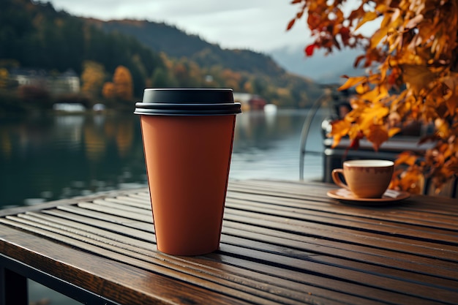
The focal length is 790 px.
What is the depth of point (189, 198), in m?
0.701
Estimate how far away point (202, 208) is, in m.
0.706
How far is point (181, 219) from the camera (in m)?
0.705
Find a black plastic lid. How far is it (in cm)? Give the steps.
Pixel: (187, 102)
Edges: (135, 103), (239, 103)
Span in pixels = 239 - 135 = 104 px
Actual span: about 9.1 cm
Depth = focal length * actual span / span in pixels = 790 * 9.1 / 104 = 69.1 cm
